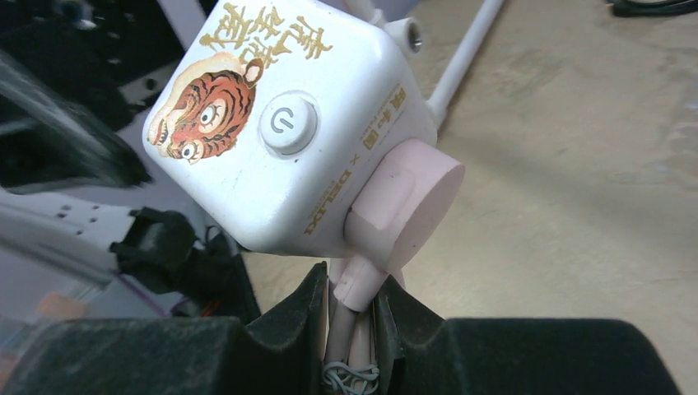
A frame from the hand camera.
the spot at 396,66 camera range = 3.0 in
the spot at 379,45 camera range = 2.9 in
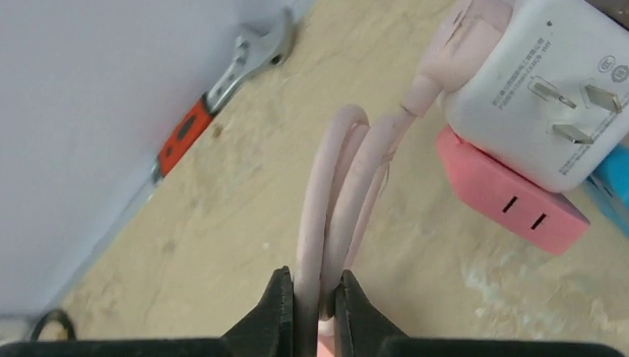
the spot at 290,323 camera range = 3.5 in
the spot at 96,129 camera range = 17.3 in
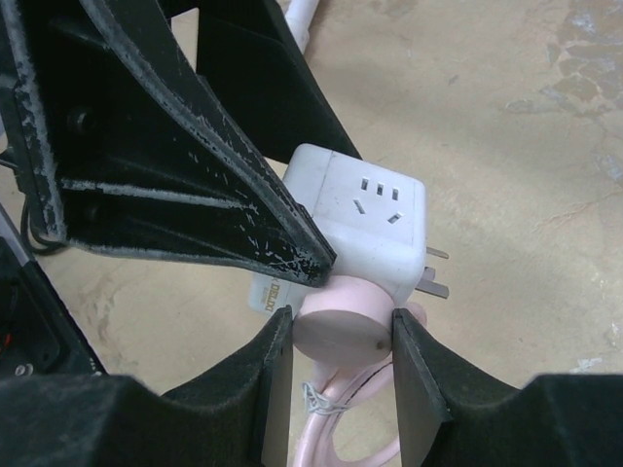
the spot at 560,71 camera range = 12.0 in
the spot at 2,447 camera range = 1.3 in
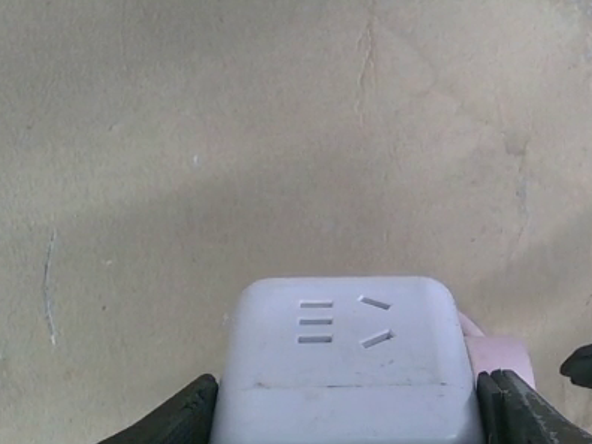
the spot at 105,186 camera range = 9.0 in
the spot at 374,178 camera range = 10.5 in
